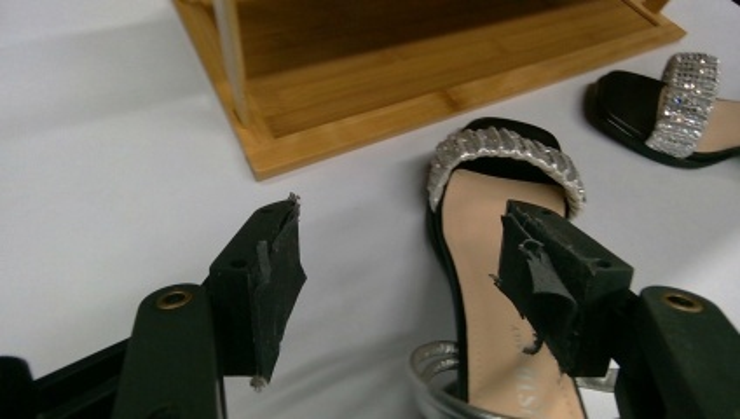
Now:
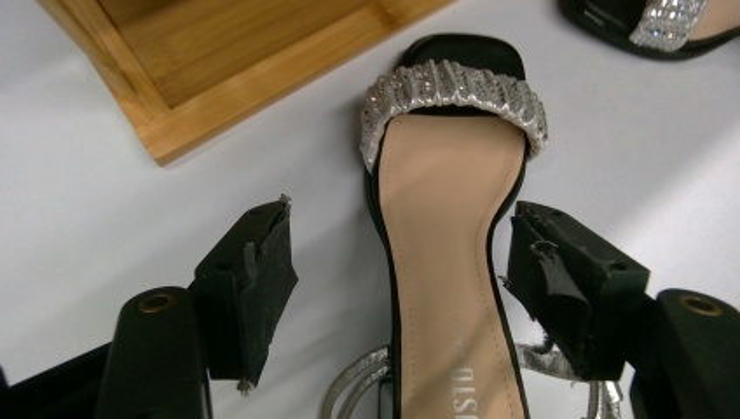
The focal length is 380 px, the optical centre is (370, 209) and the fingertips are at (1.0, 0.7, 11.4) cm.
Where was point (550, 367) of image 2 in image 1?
[605, 389]
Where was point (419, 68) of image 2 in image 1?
[483, 131]
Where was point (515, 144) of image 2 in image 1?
[556, 206]
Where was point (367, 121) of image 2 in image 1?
[439, 163]
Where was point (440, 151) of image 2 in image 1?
[495, 199]
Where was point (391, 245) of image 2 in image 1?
[456, 264]
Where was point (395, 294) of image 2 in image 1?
[456, 302]
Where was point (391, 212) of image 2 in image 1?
[453, 241]
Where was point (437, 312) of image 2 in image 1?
[496, 321]
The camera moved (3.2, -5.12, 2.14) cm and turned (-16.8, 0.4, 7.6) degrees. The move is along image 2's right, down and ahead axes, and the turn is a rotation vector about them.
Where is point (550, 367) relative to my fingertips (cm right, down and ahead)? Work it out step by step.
In image 1: (605, 389)
Lens distortion: small
With the camera's turn undone = (605, 389) rotated by (16.8, -0.4, -7.6) degrees = (597, 237)
Disparity in y = 237 - 367 = -130 px
Pixels from centre = 237 - 209 = 28 px
Depth = (focal length · move down - pixels from centre · move ahead) / disparity = (380 · (-5.12) - 28 · 2.14) / (-130) = (-1945.6 - 59.92) / (-130) = -2005.52 / (-130) = 15.4 cm
Right of the camera = (x - centre x) · depth / focal length = (550 - 370) · 15.4 / 380 = 7.3 cm
Down from the camera = (y - centre y) · depth / focal length = (367 - 209) · 15.4 / 380 = 6.4 cm
From the fingertips = (right, down, depth) - fingertips = (7.3, 6.4, 15.4) - (1.0, 0.7, 11.4) = (6.3, 5.7, 4.0) cm
Is that point where the fingertips would close? no
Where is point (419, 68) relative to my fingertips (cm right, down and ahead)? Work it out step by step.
In image 1: (483, 131)
Lens distortion: small
With the camera's turn undone = (483, 131) rotated by (16.8, -0.4, -7.6) degrees = (473, -13)
Disparity in y = -13 - 68 = -81 px
Pixels from centre = -13 - 209 = -222 px
Depth = (focal length · move down - pixels from centre · move ahead) / disparity = (380 · (-5.12) - (-222) · 2.14) / (-81) = (-1945.6 - (-475.08)) / (-81) = -1470.52 / (-81) = 18.2 cm
Right of the camera = (x - centre x) · depth / focal length = (419 - 370) · 18.2 / 380 = 2.3 cm
Down from the camera = (y - centre y) · depth / focal length = (68 - 209) · 18.2 / 380 = -6.8 cm
From the fingertips = (right, down, depth) - fingertips = (2.3, -6.8, 18.2) - (1.0, 0.7, 11.4) = (1.3, -7.5, 6.8) cm
Is that point where the fingertips would close? no
